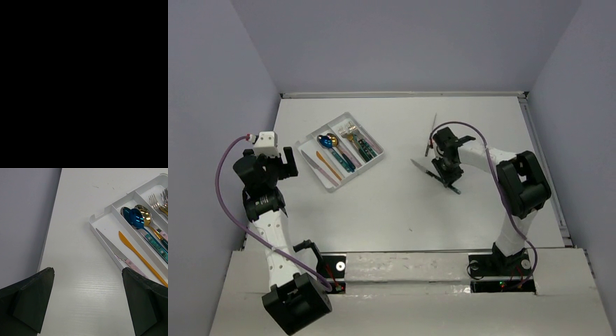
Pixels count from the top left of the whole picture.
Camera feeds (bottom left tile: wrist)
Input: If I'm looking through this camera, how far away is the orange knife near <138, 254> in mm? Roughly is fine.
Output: 336 mm.
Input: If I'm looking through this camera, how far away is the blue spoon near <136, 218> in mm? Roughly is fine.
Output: 338 mm.
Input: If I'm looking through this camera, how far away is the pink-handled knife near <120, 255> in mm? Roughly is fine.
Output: 341 mm.
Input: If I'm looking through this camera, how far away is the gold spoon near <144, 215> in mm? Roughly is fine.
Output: 346 mm.
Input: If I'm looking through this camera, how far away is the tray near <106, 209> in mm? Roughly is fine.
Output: 368 mm.
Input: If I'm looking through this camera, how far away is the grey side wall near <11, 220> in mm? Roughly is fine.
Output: 415 mm.
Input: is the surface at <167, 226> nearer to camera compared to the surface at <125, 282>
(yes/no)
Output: No.
